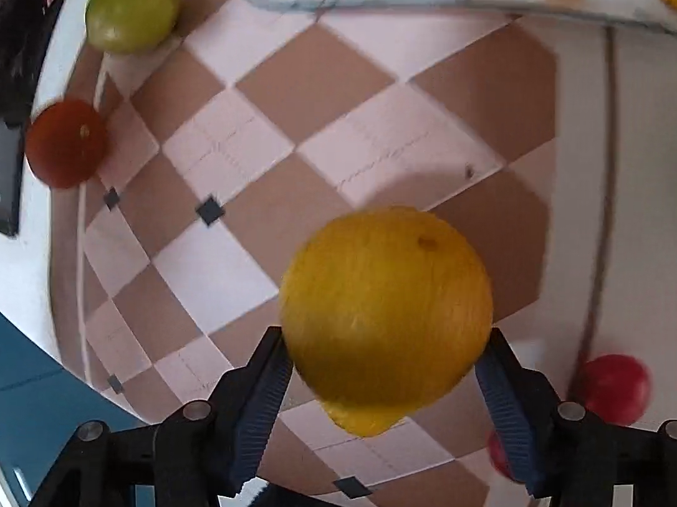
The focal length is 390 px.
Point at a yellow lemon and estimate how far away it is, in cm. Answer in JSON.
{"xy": [386, 295], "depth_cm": 8.1}
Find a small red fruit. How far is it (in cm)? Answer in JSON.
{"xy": [611, 385], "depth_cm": 10.5}
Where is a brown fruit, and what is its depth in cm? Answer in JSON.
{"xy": [68, 137], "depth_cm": 14.9}
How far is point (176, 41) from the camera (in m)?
0.17
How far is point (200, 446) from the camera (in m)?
0.06
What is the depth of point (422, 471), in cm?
14.5
